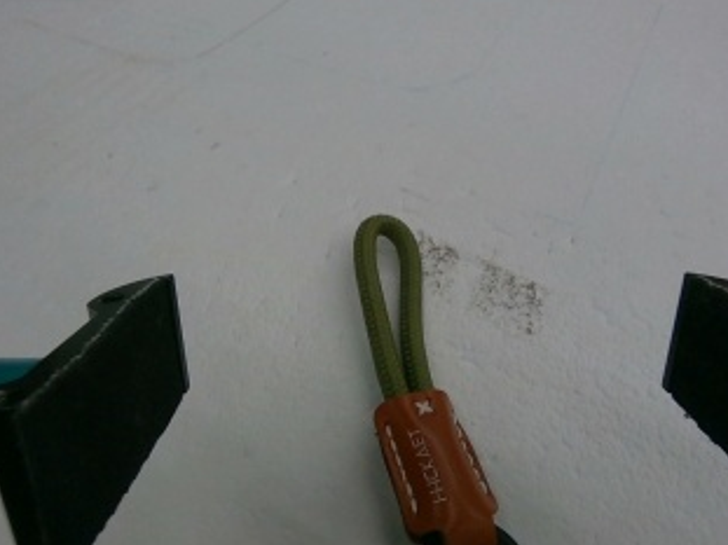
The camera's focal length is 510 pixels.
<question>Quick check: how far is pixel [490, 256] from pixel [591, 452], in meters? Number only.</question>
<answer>0.071</answer>
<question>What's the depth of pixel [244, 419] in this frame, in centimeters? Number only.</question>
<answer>14.2</answer>
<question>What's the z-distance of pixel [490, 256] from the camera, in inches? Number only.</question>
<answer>7.0</answer>
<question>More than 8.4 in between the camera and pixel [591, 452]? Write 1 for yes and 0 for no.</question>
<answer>0</answer>
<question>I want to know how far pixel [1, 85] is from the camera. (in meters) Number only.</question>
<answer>0.252</answer>
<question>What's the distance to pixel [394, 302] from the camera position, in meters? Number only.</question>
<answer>0.166</answer>
